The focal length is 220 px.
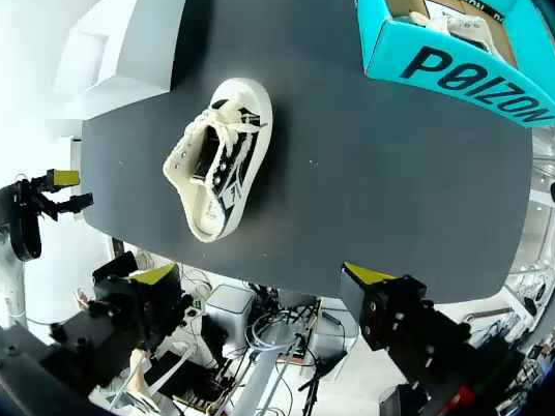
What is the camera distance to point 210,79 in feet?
1.06

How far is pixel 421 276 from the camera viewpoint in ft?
1.02

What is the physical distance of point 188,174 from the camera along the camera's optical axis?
29.5 cm

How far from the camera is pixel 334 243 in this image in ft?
1.09

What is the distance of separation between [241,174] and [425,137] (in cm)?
28.5

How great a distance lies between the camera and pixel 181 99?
345mm

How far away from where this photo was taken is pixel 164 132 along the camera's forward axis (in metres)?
0.37

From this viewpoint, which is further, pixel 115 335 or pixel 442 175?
pixel 442 175

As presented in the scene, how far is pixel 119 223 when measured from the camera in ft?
1.49

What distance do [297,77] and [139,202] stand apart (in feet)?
1.35

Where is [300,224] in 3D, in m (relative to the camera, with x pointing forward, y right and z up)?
(0.339, 0.036, -0.025)

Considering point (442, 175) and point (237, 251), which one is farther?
point (237, 251)

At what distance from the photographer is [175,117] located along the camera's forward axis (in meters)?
0.35

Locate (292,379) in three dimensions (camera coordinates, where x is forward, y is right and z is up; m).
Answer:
(1.323, 0.144, -1.351)

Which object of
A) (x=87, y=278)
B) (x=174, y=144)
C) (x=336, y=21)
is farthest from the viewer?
(x=87, y=278)

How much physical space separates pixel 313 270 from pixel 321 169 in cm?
16.6

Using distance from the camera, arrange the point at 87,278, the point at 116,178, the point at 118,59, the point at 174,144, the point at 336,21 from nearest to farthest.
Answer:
the point at 118,59 → the point at 336,21 → the point at 174,144 → the point at 116,178 → the point at 87,278

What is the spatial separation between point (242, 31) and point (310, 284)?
0.46 metres

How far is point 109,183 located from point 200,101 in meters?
0.34

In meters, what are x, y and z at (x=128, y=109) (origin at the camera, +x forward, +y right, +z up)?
(0.380, -0.341, 0.224)

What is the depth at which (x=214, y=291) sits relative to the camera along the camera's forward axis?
3.654 feet

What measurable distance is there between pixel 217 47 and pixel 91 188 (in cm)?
53.0
